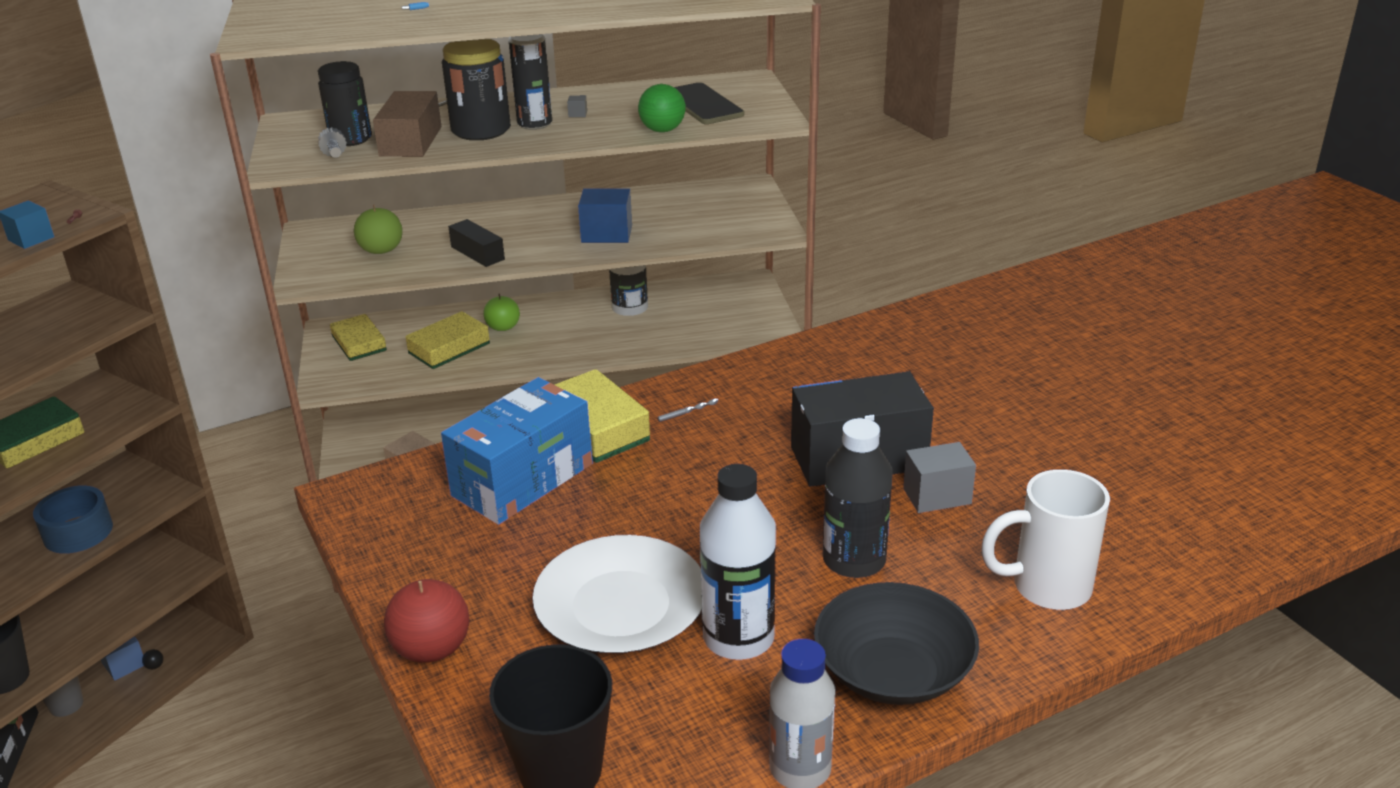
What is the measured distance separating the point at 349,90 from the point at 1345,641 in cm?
169.8

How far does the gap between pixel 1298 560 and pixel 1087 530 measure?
9.05 inches

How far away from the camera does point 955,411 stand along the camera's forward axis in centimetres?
134.6

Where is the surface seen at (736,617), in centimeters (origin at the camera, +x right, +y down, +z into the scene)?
(2.9, 17.5, 103.3)

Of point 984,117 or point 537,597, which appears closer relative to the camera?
point 537,597

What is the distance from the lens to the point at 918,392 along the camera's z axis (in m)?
1.246

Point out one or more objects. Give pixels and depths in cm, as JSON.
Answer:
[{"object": "mug", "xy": [1054, 539], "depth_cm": 106.2}, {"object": "block", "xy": [939, 477], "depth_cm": 119.2}]

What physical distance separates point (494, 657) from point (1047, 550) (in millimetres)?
457

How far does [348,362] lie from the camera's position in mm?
2113

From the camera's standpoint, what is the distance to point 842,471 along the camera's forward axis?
3.575 feet

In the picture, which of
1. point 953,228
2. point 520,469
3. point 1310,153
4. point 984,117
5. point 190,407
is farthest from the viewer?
point 984,117

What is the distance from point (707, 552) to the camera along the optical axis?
3.323ft

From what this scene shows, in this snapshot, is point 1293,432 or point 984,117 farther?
point 984,117

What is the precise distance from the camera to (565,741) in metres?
0.893

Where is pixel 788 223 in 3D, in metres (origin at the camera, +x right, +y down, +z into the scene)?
(0.140, -0.270, 2.084)

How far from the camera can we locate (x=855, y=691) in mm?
994

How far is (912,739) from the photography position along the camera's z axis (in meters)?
0.985

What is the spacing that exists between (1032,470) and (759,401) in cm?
28.6
